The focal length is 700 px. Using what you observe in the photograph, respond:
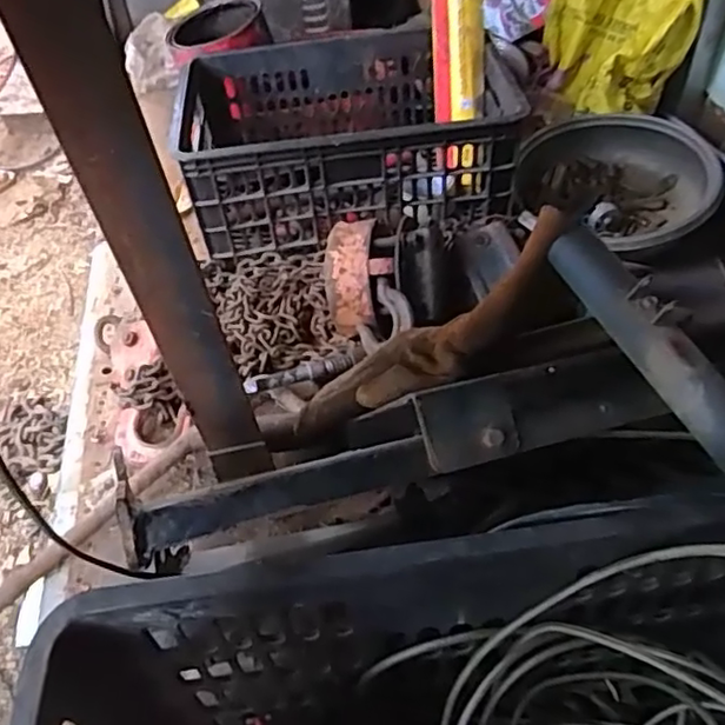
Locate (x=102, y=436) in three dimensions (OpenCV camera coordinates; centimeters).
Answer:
(-31.5, 8.9, 84.8)

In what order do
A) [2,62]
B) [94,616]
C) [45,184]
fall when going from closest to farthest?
[94,616]
[45,184]
[2,62]

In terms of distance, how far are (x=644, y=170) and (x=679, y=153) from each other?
53 millimetres

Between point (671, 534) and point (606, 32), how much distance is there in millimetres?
938

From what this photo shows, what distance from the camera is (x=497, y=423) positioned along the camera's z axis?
1.661 feet

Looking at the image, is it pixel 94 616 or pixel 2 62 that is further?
pixel 2 62

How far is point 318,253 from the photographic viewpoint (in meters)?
0.96

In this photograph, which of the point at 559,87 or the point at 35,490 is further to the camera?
the point at 559,87

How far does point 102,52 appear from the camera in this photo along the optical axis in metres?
0.37

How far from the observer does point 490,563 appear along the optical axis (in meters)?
0.40

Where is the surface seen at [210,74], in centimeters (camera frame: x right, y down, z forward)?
(-22.9, -43.2, 105.0)

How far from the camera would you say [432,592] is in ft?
1.36

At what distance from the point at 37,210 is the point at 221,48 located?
24.95 inches

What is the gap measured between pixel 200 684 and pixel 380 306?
1.373ft

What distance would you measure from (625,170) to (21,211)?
1170 mm

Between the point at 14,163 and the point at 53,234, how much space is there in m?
0.32

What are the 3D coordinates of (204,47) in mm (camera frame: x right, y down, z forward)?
(-234, -466, 1036)

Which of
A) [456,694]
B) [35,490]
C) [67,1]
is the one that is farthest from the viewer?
[35,490]

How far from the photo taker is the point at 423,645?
1.505ft

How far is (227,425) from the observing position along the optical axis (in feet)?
1.98

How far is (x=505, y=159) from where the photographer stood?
895 mm

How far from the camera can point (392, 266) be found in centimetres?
74.4
